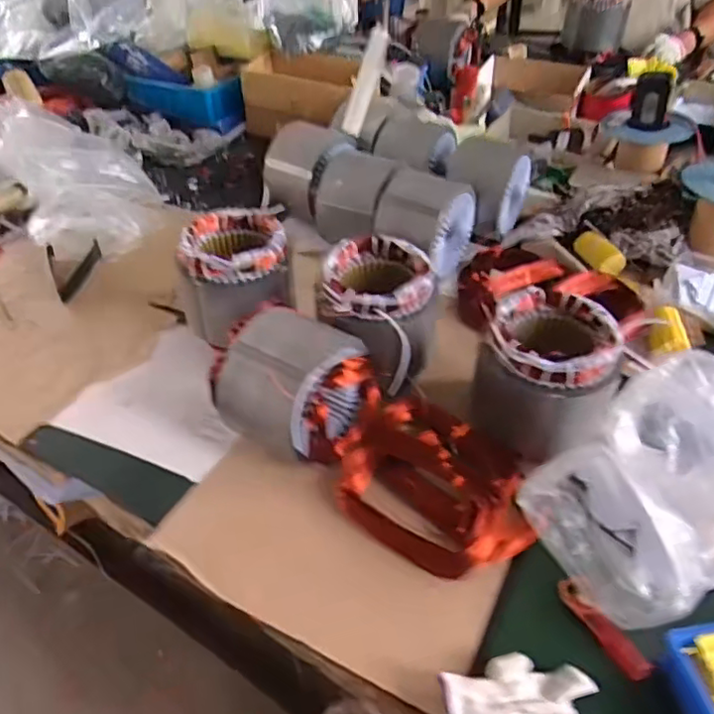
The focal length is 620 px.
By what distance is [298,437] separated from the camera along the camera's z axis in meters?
0.648

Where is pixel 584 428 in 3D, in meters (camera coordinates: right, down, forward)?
(0.257, 0.081, 0.703)

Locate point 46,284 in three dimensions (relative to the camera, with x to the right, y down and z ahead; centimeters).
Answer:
(-51.7, -12.1, 103.5)

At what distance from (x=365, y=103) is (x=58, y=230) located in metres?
0.590

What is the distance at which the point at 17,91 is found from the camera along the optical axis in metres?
1.538

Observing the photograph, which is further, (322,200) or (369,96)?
(369,96)

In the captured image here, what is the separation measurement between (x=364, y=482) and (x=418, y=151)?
0.668 m

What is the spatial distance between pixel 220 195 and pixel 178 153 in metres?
0.192

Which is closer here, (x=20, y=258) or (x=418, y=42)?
(x=20, y=258)

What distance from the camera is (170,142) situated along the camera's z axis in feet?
4.752

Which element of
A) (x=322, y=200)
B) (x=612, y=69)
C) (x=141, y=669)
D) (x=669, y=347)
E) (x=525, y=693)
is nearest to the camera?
(x=525, y=693)

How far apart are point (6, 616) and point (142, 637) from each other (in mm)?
347

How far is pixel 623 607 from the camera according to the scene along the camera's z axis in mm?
591

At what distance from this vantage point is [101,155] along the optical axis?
1.215m

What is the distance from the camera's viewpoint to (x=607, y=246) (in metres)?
1.054

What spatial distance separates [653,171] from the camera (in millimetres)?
1179

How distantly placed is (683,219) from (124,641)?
1.402 metres

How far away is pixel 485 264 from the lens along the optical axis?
1027mm

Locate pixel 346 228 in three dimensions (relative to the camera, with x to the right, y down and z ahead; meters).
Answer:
(-0.017, -0.210, 1.018)

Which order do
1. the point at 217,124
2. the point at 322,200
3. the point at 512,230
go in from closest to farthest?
the point at 322,200
the point at 512,230
the point at 217,124

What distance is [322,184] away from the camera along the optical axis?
1007 mm

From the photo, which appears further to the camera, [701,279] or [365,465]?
[701,279]

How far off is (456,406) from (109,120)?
1197mm
